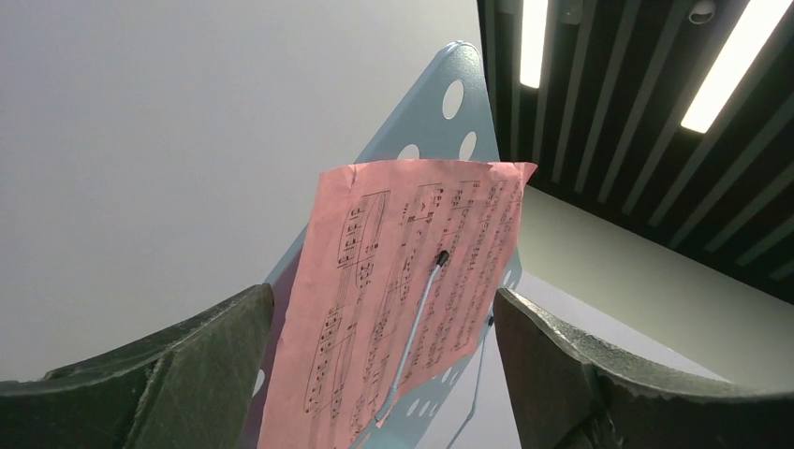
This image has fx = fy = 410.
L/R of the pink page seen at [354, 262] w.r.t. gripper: Left.
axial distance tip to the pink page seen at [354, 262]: 32 mm.
